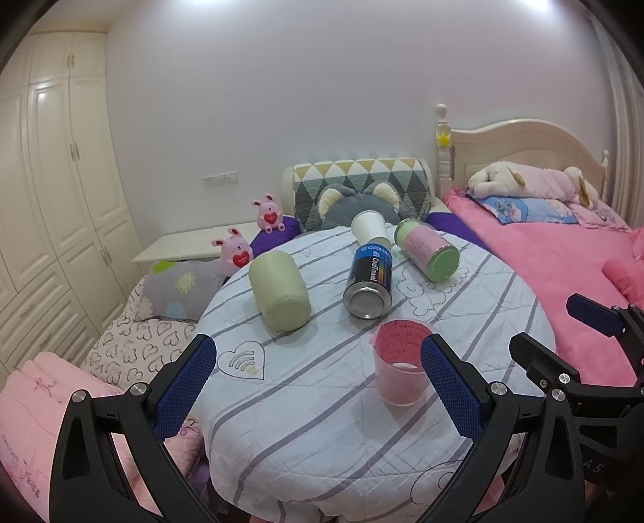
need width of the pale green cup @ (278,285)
7.0 cm
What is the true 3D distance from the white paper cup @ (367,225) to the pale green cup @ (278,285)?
22.8 cm
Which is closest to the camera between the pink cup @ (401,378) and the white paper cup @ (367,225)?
the pink cup
